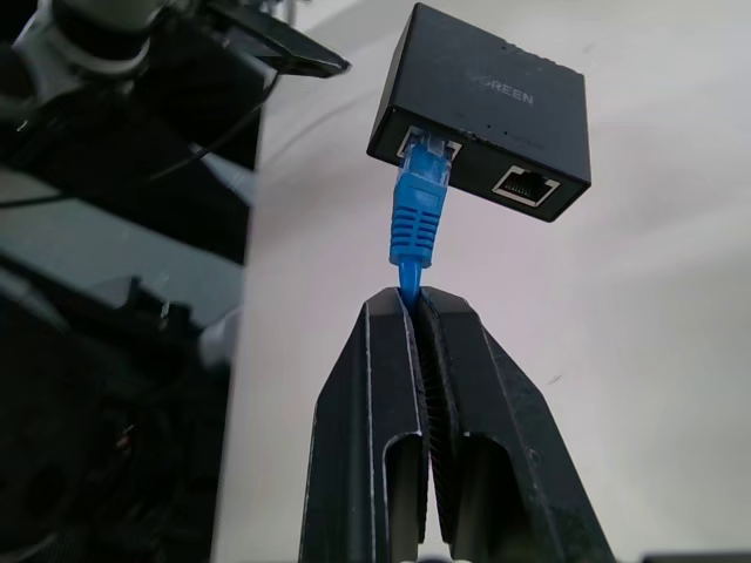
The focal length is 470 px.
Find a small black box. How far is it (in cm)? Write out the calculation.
Position in the image: (509, 108)
Edges: (389, 77), (588, 152)
Span in pixels = √((588 − 389)² + (152 − 77)²) = 213 px
True span ≈ 5.4 cm
Distance = focal length × true span ÷ span in pixels = 470 × 5.4 ÷ 213 = 11.9 cm
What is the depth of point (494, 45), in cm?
12.8
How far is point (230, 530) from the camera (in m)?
0.23
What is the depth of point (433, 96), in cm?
11.3
